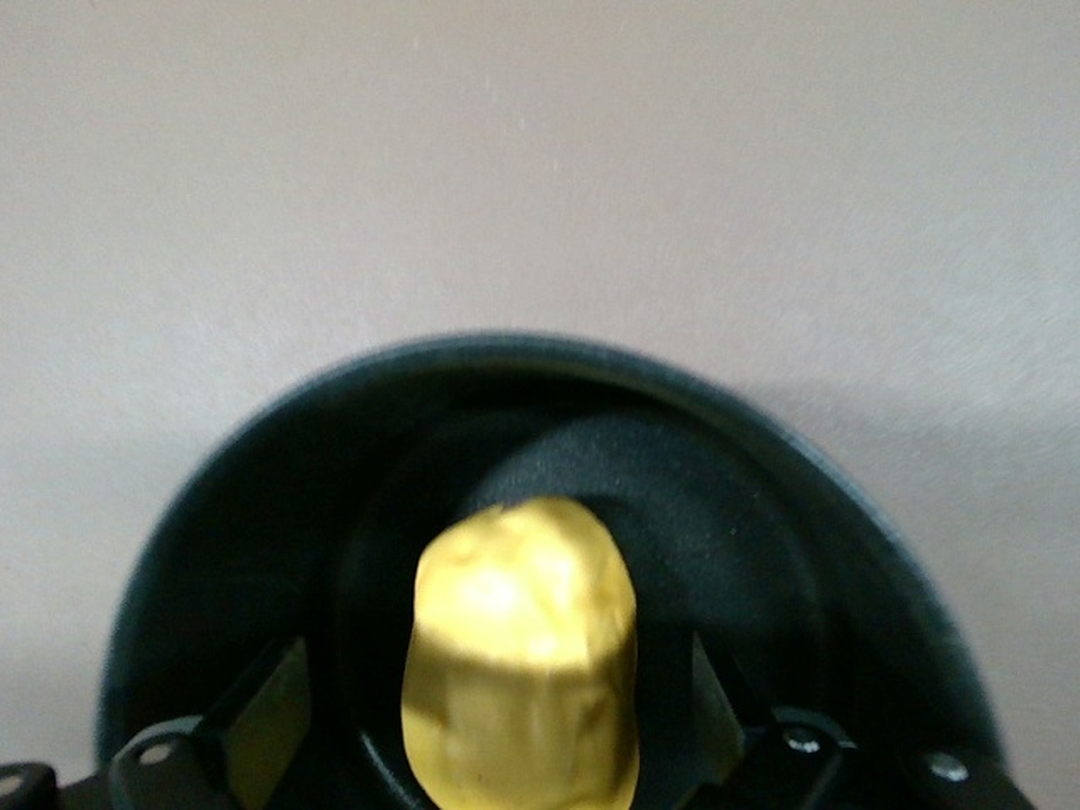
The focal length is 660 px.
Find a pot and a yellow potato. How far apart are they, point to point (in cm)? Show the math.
Pot: pixel (507, 363), depth ≈ 15.4 cm
Yellow potato: pixel (523, 642), depth ≈ 15.4 cm
Difference in the image plane ≈ 6.6 cm
Depth difference = 15.4 − 15.4 = 0.0 cm
Total distance = √(difference in the image plane² + depth difference²) = √(6.6² + 0.0²) = 6.6 cm
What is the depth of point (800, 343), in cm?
18.8
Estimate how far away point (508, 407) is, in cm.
18.8
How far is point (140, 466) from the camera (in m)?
0.234
